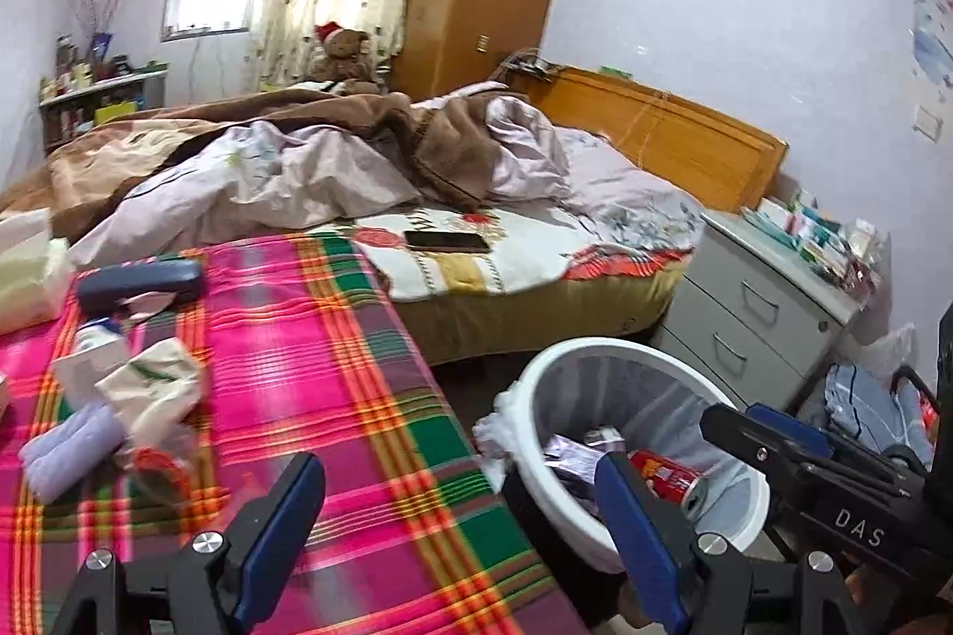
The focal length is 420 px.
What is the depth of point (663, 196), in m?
0.965
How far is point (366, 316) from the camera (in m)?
0.367
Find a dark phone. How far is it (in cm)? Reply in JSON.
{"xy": [424, 240], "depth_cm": 75.7}
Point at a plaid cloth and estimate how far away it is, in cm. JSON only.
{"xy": [421, 631], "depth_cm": 17.5}
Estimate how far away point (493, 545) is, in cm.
22.2
